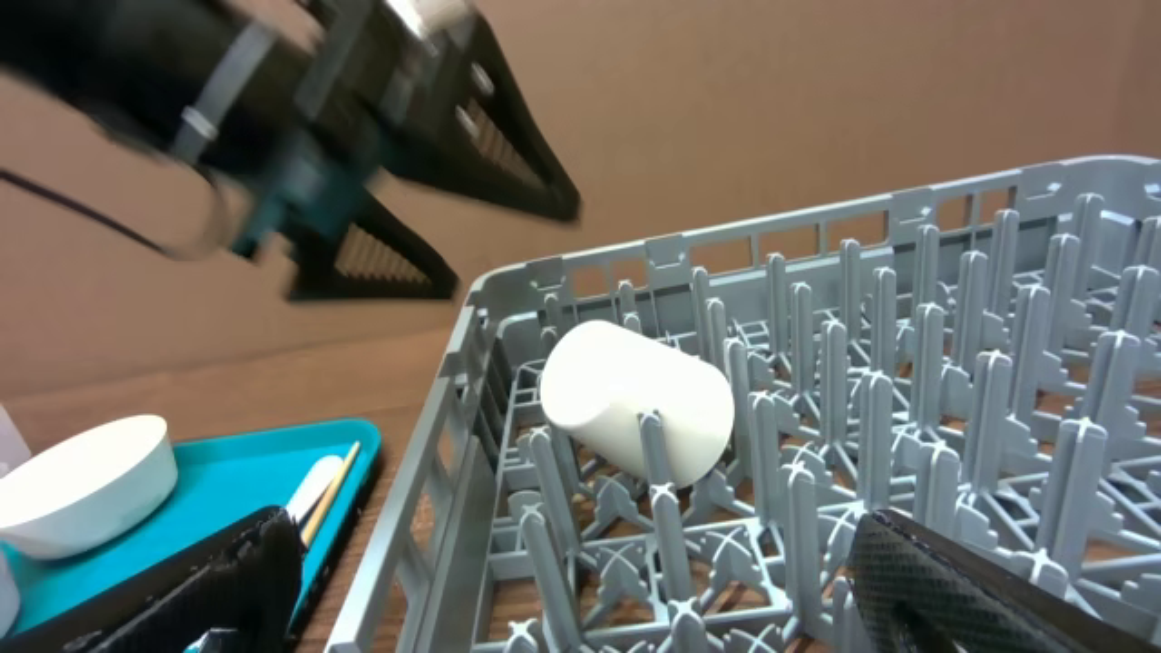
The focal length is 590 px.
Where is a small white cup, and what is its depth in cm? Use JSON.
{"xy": [614, 378], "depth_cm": 28.7}
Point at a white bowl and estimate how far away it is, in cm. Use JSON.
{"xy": [78, 496], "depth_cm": 38.8}
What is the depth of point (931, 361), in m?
0.33
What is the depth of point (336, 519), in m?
0.37
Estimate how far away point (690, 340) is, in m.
0.48
